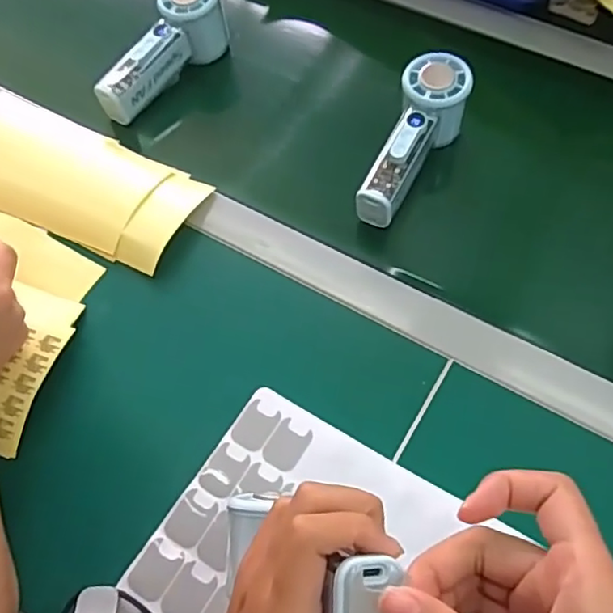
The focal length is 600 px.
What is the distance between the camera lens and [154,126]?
2.137 ft

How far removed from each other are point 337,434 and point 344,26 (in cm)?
59.5

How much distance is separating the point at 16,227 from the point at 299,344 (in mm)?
253

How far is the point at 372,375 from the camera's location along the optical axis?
1.471 feet

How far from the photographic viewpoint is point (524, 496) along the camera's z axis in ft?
0.761

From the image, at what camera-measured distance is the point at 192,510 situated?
393mm

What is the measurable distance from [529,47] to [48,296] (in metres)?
0.554

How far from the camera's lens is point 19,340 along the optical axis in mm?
436

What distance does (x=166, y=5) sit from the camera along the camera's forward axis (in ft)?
1.906

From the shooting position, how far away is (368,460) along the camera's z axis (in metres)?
0.401

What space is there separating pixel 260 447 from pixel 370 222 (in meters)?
0.214

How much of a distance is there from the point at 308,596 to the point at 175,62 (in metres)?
0.517

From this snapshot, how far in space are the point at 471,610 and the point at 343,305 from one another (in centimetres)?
26.4

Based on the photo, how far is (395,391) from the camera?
441 mm

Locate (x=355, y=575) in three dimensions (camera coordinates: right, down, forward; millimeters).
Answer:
(19, 105, 229)

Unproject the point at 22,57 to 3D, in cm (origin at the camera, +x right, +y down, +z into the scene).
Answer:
(-38.8, -33.8, 86.0)

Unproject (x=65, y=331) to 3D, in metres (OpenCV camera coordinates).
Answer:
(-0.182, 0.021, 0.465)

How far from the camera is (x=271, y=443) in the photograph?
1.353ft
